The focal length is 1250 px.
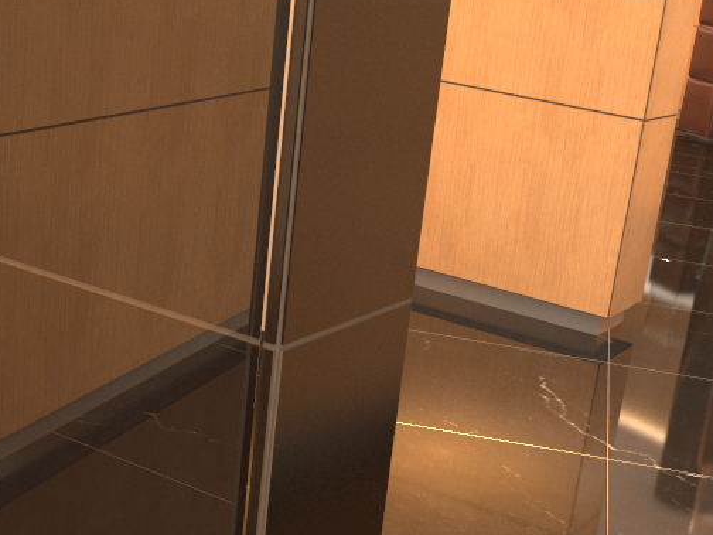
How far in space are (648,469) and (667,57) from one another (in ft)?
6.05

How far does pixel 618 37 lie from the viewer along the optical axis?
16.3 feet

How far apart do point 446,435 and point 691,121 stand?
836 centimetres

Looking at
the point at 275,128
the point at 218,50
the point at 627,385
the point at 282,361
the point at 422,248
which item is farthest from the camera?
the point at 422,248

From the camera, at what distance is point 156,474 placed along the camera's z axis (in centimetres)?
164

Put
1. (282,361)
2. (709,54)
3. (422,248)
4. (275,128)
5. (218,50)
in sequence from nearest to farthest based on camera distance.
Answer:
(218,50), (275,128), (282,361), (422,248), (709,54)

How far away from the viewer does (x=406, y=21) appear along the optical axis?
6.46 feet

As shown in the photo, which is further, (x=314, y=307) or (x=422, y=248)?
(x=422, y=248)

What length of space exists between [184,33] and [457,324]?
3.82 m

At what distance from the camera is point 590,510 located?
11.9ft

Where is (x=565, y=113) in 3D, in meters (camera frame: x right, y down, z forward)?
(0.86, -0.63, 5.15)

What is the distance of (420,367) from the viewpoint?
4.66 m

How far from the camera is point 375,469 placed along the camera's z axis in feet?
7.37

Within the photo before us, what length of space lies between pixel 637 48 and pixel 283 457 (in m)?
3.43

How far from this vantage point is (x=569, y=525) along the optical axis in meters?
3.50

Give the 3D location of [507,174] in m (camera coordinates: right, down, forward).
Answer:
(0.64, -0.39, 5.34)

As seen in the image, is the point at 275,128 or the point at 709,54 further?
the point at 709,54

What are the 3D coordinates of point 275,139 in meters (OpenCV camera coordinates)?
(-0.11, -0.18, 1.79)

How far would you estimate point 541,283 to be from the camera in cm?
534

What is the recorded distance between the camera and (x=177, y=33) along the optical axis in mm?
1477

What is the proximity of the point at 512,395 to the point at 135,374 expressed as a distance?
307 cm

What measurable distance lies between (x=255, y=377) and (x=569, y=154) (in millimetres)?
3500

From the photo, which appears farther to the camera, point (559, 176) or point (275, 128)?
point (559, 176)
